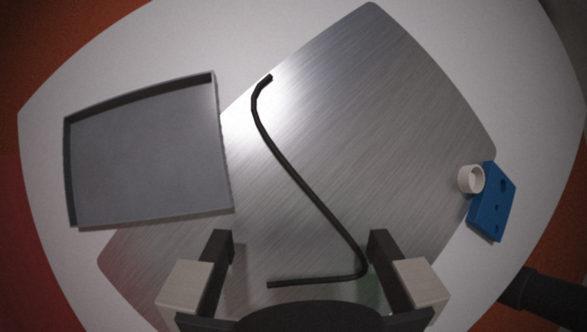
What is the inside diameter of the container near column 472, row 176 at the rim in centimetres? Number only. 3.0
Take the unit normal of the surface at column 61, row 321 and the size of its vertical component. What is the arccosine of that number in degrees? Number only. 90
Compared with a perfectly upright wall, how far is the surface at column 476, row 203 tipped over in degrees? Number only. 1
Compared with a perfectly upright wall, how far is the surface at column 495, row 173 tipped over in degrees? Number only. 90
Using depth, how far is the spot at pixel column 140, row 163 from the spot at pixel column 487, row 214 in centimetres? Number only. 41.7
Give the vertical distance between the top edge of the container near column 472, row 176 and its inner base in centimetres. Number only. 1.5
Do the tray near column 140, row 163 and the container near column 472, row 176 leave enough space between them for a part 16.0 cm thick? Yes.
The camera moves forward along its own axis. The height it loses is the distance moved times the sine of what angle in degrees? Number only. 82
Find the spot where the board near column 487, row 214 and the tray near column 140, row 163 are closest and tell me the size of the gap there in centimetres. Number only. 28.4
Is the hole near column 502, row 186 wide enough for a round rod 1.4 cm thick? Yes.
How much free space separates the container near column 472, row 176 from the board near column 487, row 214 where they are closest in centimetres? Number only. 0.8
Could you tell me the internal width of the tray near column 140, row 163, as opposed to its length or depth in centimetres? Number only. 12.8
